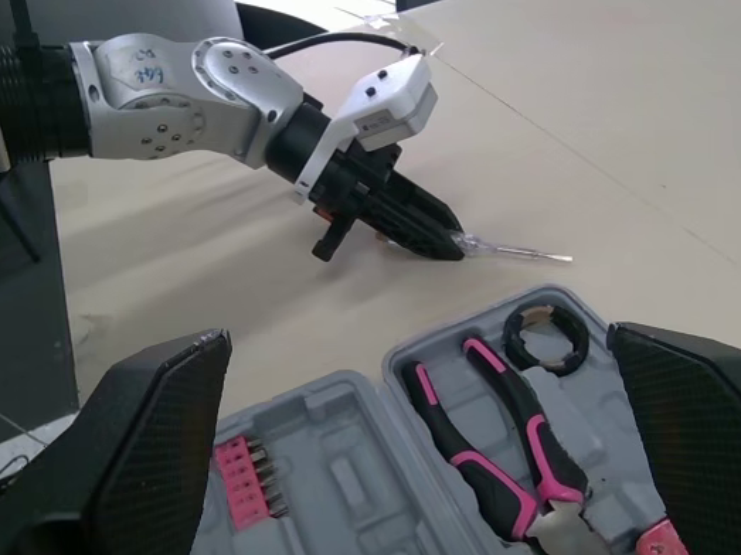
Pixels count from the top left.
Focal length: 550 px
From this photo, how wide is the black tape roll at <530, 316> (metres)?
I'd estimate 0.046 metres.
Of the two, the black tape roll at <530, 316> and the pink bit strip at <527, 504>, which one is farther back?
It would be the black tape roll.
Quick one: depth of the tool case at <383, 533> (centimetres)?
Around 24.7 centimetres.
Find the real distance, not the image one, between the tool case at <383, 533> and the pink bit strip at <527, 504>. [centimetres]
Roughly 6.5 centimetres.
